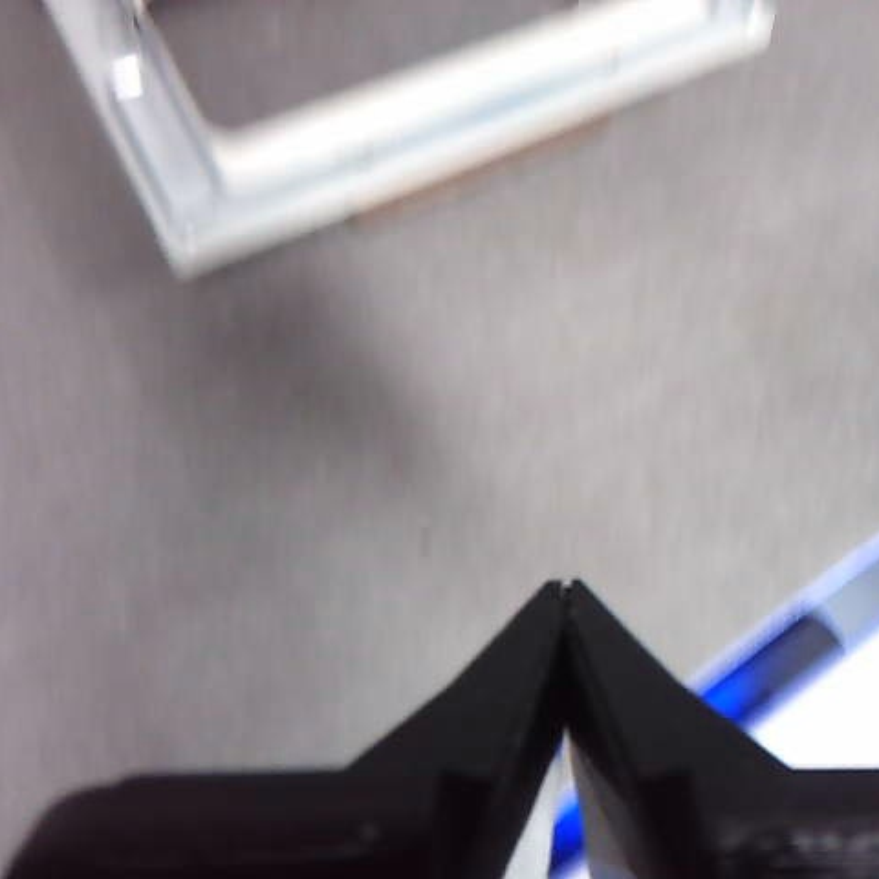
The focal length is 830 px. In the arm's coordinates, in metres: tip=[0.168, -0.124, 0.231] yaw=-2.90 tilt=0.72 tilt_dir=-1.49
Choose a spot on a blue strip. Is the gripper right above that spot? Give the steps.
Blue strip: at (770, 661)
Spot straight below the gripper: (489, 707)
Gap right in the image: about 0.118 m
Gap up in the image: about 0.019 m
Image right, in the arm's axes = (cos(yaw), sin(yaw)) = (cos(-2.90), sin(-2.90)) = (-0.971, -0.239)
Image up, in the arm's axes = (-sin(yaw), cos(yaw)) = (0.239, -0.971)
Move = gap right * image right + gap up * image up = 0.118 * (-0.971, -0.239) + 0.019 * (0.239, -0.971) = (-0.110, -0.047) m
New position = tip + move = (0.168, -0.124) + (-0.110, -0.047) = (0.058, -0.171) m
Length of the move = sqrt((-0.110)^2 + (-0.047)^2) = 0.120 m
Lined up (within 0.02 m)? 0.120 >= 0.02, so no
